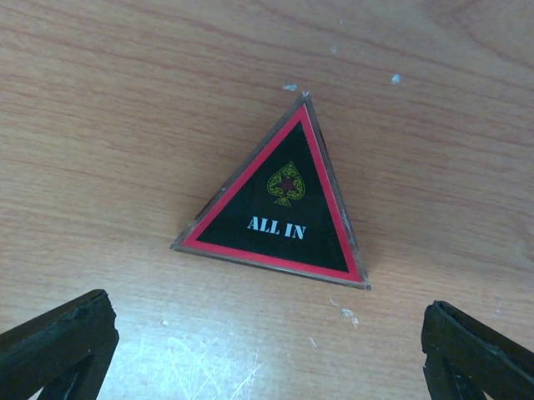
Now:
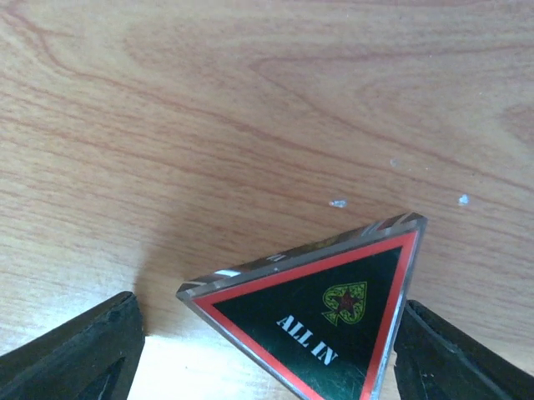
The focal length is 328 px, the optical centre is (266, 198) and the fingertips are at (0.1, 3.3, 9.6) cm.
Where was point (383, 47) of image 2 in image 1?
out of view
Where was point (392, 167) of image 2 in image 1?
[333, 54]
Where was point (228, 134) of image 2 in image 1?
[197, 35]
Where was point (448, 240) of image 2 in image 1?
[385, 114]
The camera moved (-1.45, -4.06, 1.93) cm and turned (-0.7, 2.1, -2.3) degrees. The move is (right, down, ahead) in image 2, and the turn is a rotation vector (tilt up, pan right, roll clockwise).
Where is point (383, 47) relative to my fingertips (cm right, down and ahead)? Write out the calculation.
Match in image 1: out of view, so can't triangulate
Depth by eye ~ 8.6 cm
Right of the camera = (x - centre x) * depth / focal length = (383 - 266) * 8.6 / 328 = 3.1 cm
Down from the camera = (y - centre y) * depth / focal length = (47 - 198) * 8.6 / 328 = -4.0 cm
From the fingertips = (right, down, depth) - fingertips = (3.1, -4.0, 8.6) - (0.1, 3.3, 9.6) = (3.0, -7.3, -1.0) cm
If I closed now, would that point be between the fingertips? no
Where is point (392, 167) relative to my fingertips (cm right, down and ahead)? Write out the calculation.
Match in image 1: (333, 54)
Lens distortion: small
With the camera's turn undone = (333, 54) rotated by (0.7, -2.1, 2.3) degrees = (327, 53)
Disparity in y = 53 - 167 = -114 px
Pixels from centre = 53 - 198 = -145 px
Depth = (focal length * move down - pixels from centre * move ahead) / disparity = (328 * (-4.06) - (-145) * 1.93) / (-114) = (-1331.68 - (-279.85)) / (-114) = -1051.83 / (-114) = 9.2 cm
Right of the camera = (x - centre x) * depth / focal length = (392 - 266) * 9.2 / 328 = 3.5 cm
Down from the camera = (y - centre y) * depth / focal length = (167 - 198) * 9.2 / 328 = -0.9 cm
From the fingertips = (right, down, depth) - fingertips = (3.5, -0.9, 9.2) - (0.1, 3.3, 9.6) = (3.4, -4.2, -0.4) cm
If I closed now, would that point be between the fingertips? no
